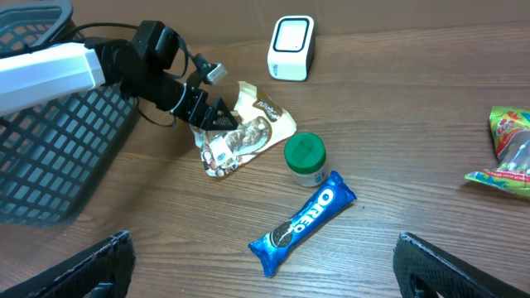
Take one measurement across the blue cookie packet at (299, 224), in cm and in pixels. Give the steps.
Actual span ≈ 18.0 cm
Opposite edges: (260, 259), (346, 184)
Apparent span = √((346 − 260)² + (259 − 184)²) = 114 px
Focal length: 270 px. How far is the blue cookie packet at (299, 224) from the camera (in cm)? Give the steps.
Depth = focal length × actual span / apparent span = 270 × 18.0 / 114 = 42.6 cm
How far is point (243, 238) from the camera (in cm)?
47.1
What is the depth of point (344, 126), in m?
0.527
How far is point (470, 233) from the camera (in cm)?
38.2
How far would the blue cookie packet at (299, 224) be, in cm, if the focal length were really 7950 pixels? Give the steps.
Depth = focal length × actual span / apparent span = 7950 × 18.0 / 114 = 1255.3 cm
